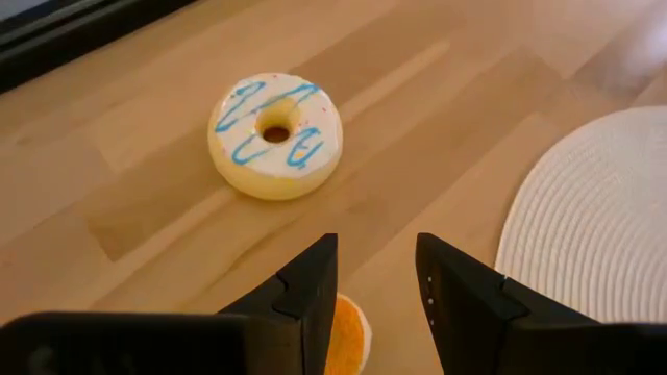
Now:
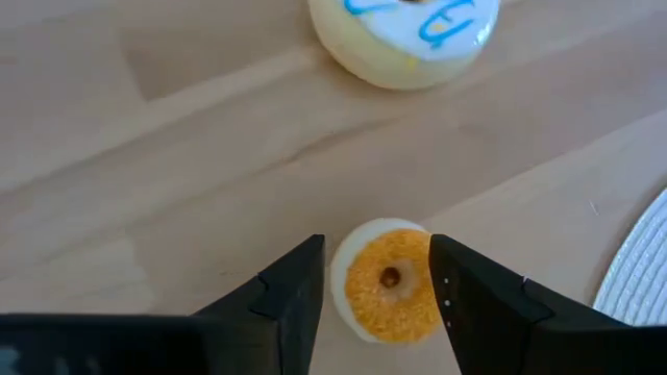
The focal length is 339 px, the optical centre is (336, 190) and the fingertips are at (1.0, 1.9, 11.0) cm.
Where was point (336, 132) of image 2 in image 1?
[258, 241]
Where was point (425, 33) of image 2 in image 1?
[292, 161]
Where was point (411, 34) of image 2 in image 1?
[282, 165]
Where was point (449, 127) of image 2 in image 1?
[340, 212]
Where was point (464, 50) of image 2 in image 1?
[324, 162]
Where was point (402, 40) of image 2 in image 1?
[277, 170]
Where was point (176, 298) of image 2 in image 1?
out of view
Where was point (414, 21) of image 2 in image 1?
[282, 156]
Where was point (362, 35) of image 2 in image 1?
[251, 176]
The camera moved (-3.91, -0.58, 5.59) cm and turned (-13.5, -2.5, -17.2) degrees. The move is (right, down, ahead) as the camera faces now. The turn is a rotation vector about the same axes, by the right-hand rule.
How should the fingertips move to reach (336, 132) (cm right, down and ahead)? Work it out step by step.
Same point in image 1: (258, 241)
Lens distortion: small
With the camera's turn undone = (258, 241) rotated by (13.5, 2.5, 17.2) degrees = (274, 139)
Disparity in x = 274 − 336 = -62 px
Pixels from centre = 274 − 336 = -62 px
Depth = (focal length × move right − pixels from centre × move ahead) ÷ disparity = (339 × (-3.91) − (-62) × 5.59) ÷ (-62) = (-1325.49 − (-346.58)) ÷ (-62) = -978.91 ÷ (-62) = 15.8 cm
Right of the camera = (x − centre x) × depth ÷ focal length = (336 − 336) × 15.8 ÷ 339 = 0.0 cm
Down from the camera = (y − centre y) × depth ÷ focal length = (132 − 190) × 15.8 ÷ 339 = -2.7 cm
From the fingertips = (right, down, depth) − fingertips = (0.0, -2.7, 15.8) − (1.0, 1.9, 11.0) = (-1.0, -4.6, 4.8) cm
Between the fingers? no
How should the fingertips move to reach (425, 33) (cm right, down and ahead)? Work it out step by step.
Same point in image 1: (292, 161)
Lens distortion: small
With the camera's turn undone = (292, 161) rotated by (13.5, 2.5, 17.2) degrees = (328, 68)
Disparity in x = 328 − 425 = -97 px
Pixels from centre = 328 − 336 = -8 px
Depth = (focal length × move right − pixels from centre × move ahead) ÷ disparity = (339 × (-3.91) − (-8) × 5.59) ÷ (-97) = (-1325.49 − (-44.72)) ÷ (-97) = -1280.77 ÷ (-97) = 13.2 cm
Right of the camera = (x − centre x) × depth ÷ focal length = (425 − 336) × 13.2 ÷ 339 = 3.5 cm
Down from the camera = (y − centre y) × depth ÷ focal length = (33 − 190) × 13.2 ÷ 339 = -6.1 cm
From the fingertips = (right, down, depth) − fingertips = (3.5, -6.1, 13.2) − (1.0, 1.9, 11.0) = (2.5, -8.0, 2.2) cm
Between the fingers? no
